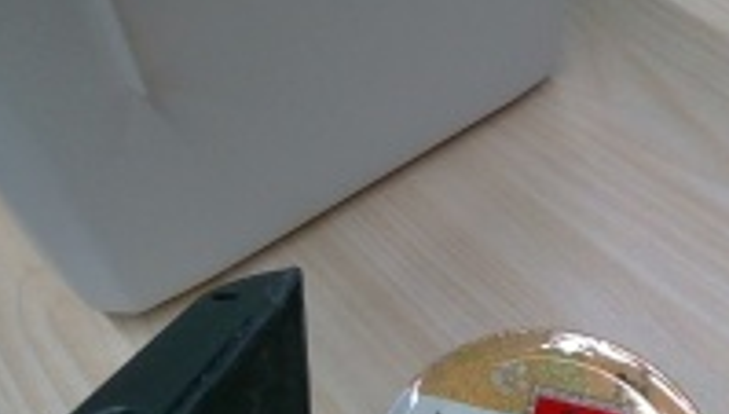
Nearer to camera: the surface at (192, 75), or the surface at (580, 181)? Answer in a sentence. Of the surface at (192, 75) and the surface at (580, 181), the camera is closer to the surface at (192, 75).
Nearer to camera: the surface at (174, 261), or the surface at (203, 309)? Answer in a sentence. Of the surface at (174, 261) and the surface at (203, 309), the camera is closer to the surface at (203, 309).
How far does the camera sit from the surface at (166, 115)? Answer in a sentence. The distance from the camera to the surface at (166, 115) is 189 millimetres.
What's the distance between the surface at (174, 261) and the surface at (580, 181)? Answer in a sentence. Between the surface at (174, 261) and the surface at (580, 181), the distance is 114 millimetres.
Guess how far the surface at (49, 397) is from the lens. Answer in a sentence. In this image, the depth of the surface at (49, 397) is roughly 201 millimetres.
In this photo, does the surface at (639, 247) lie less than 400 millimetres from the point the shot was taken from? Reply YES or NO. YES
